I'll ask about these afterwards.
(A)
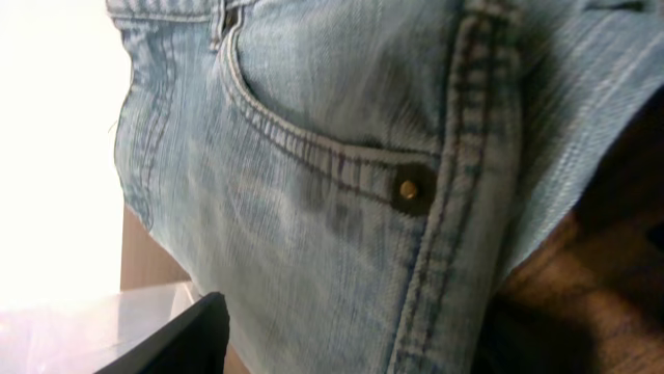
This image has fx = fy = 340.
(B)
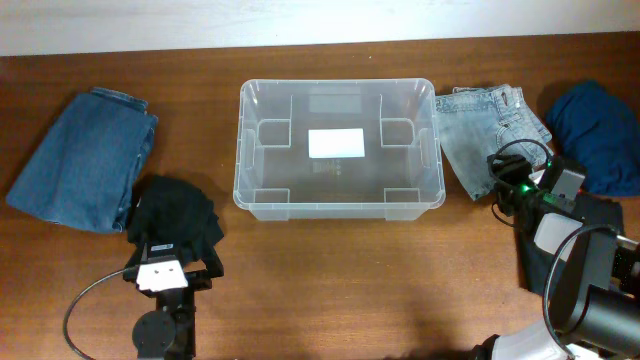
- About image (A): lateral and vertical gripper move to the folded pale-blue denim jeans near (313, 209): 0.5 centimetres left / 2.3 centimetres up
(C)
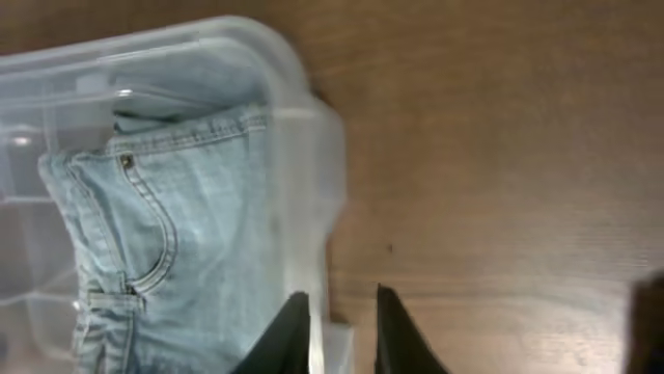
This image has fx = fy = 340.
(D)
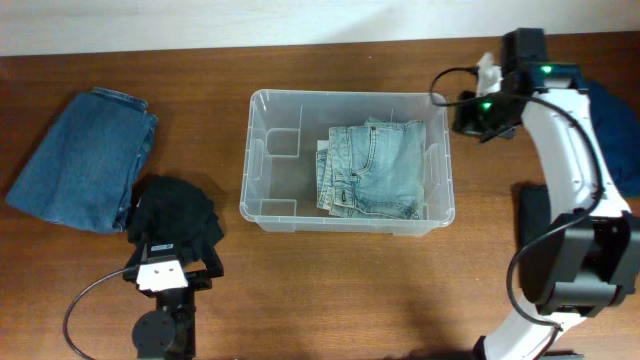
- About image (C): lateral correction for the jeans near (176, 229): left
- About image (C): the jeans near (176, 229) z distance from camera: 25.2 centimetres
